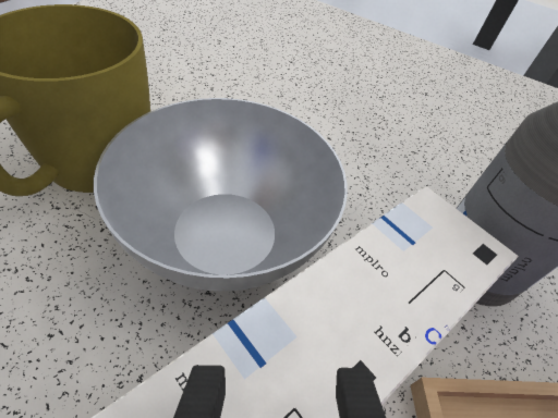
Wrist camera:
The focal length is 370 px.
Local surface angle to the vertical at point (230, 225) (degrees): 90
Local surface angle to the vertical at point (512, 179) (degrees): 1
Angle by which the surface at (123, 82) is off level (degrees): 89
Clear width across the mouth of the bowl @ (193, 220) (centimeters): 12.3
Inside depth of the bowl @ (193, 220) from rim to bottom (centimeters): 5.4
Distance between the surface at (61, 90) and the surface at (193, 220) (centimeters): 9.8
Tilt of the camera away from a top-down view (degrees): 41
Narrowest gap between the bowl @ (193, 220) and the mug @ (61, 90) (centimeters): 0.7
